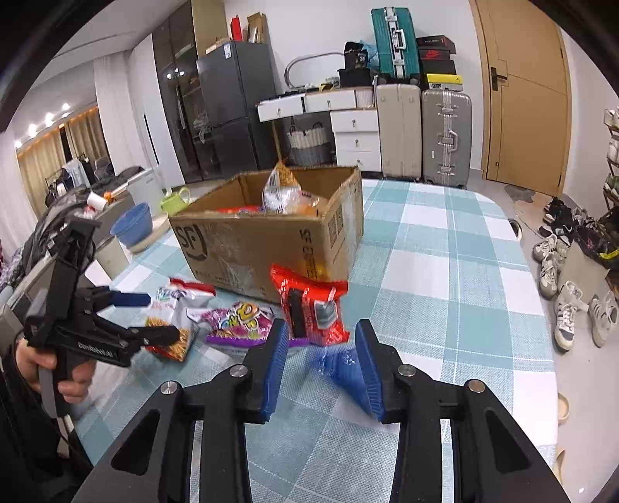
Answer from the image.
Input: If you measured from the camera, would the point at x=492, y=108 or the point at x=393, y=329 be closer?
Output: The point at x=393, y=329 is nearer.
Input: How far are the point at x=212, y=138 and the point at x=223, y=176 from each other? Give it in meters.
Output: 0.58 meters or so.
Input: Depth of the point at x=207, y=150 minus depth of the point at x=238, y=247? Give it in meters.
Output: 2.53 meters behind.
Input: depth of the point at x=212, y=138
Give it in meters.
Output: 2.57 meters from the camera.
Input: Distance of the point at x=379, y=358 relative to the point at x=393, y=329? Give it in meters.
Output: That's roughly 0.17 meters.
